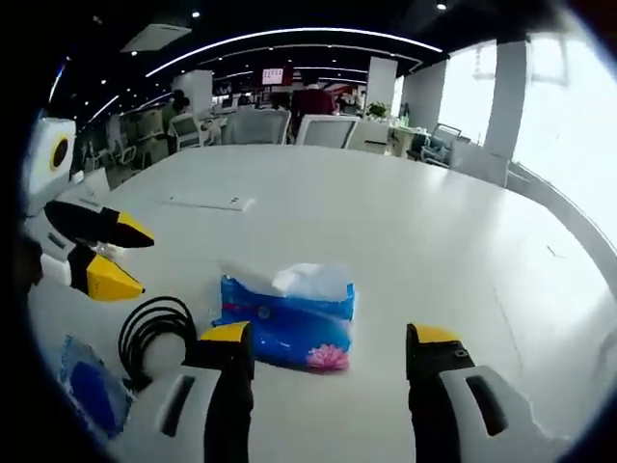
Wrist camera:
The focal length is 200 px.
The camera is separated from the tissue pack at pixel (285, 318) by eighteen centimetres.
The distance from the camera to point (197, 137) exceeds that to point (157, 180) by one hundred ninety centimetres.
Point (459, 102) has a depth from the camera of two hundred forty-five centimetres.
The photo places point (155, 216) at a depth of thirty-five centimetres.
The distance between the lens and point (387, 292) is twenty-five centimetres.
In the comparison between point (394, 221) and point (362, 175), the closer to the camera is point (394, 221).
